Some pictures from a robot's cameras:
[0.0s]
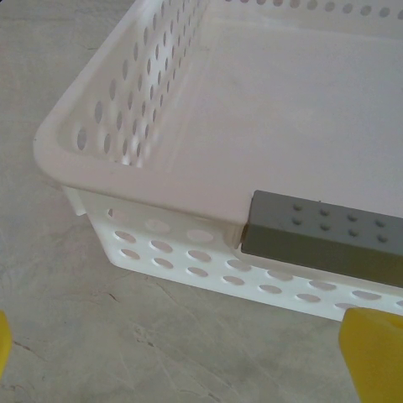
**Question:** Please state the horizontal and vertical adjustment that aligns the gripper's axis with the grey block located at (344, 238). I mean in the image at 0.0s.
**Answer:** 41 millimeters to the right, 30 millimeters up

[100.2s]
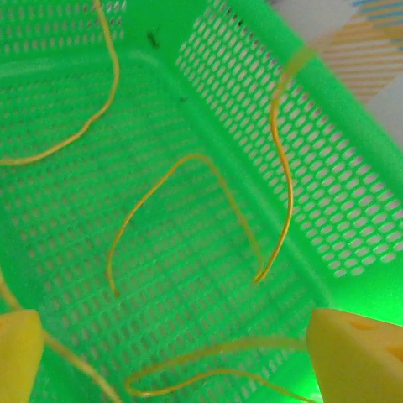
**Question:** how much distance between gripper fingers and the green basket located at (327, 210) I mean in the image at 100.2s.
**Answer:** approx. 194 millimeters

